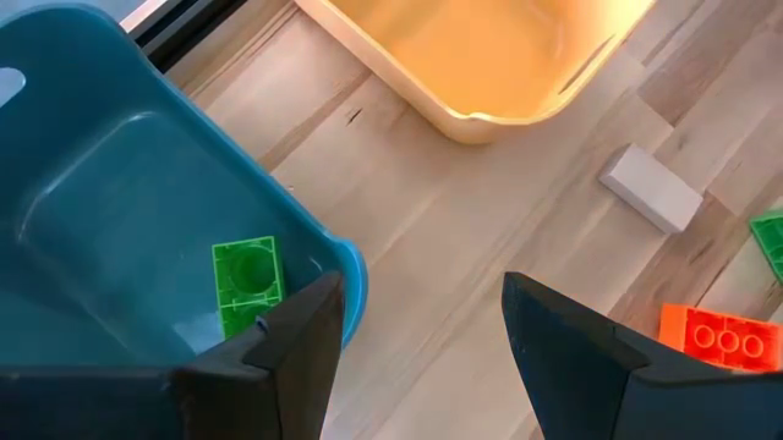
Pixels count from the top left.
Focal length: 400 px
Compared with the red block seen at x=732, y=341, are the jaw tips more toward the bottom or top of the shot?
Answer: The jaw tips are closer to the top edge than the red block seen at x=732, y=341.
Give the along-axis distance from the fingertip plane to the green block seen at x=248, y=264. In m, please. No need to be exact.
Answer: The green block seen at x=248, y=264 is 0.10 metres ahead.
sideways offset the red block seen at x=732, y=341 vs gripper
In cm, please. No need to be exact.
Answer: About 20 centimetres right.
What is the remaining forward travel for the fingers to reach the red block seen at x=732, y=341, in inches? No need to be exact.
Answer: Something like 4 inches.
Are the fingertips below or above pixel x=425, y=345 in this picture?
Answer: The fingertips appear above pixel x=425, y=345 in the picture.
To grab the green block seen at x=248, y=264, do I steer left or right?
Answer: I'm going with left.
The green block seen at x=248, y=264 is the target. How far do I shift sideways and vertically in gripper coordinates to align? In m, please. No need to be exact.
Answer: The gripper should go 0.09 metres left and 0.04 metres down.
